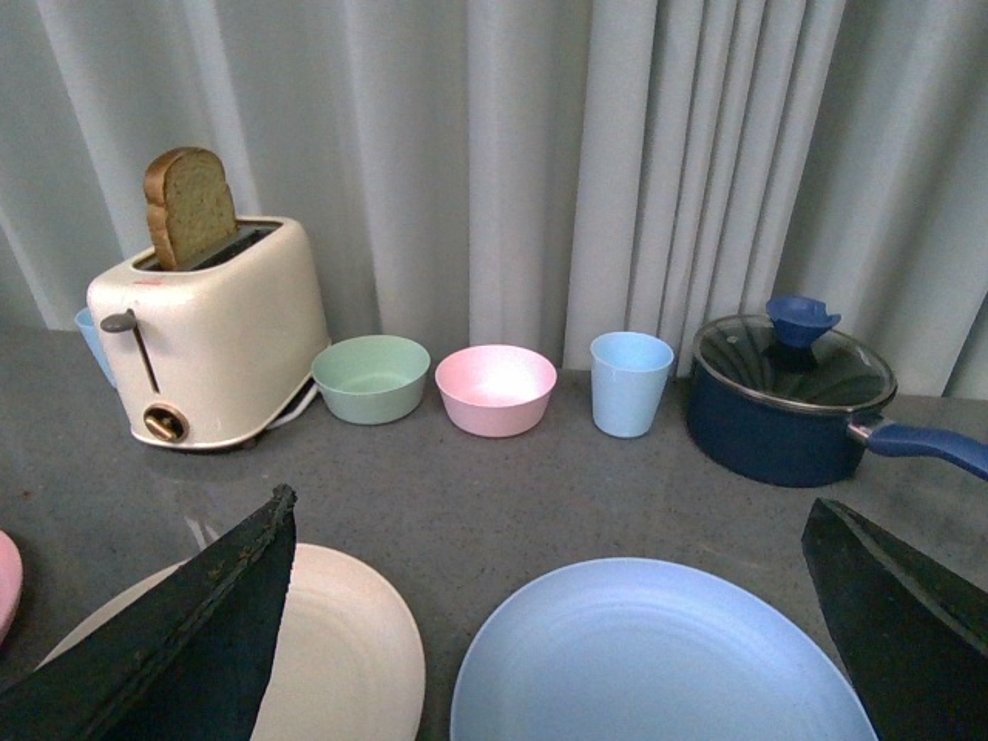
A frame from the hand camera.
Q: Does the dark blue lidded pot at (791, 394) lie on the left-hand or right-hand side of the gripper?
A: right
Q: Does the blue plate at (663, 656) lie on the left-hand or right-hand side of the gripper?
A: right
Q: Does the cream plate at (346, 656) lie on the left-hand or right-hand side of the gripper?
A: left
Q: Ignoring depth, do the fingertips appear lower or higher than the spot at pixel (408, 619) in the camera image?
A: higher
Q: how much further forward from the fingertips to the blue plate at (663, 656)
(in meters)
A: 0.167
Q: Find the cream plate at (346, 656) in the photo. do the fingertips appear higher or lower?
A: higher
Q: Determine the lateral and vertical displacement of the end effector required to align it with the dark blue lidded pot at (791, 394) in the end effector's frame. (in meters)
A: 0.226 to the right, then 0.185 down
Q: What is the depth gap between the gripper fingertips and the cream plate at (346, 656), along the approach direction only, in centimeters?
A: 15.9
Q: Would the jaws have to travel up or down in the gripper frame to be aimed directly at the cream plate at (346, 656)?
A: down
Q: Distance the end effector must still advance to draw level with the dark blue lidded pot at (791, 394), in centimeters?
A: 34.0
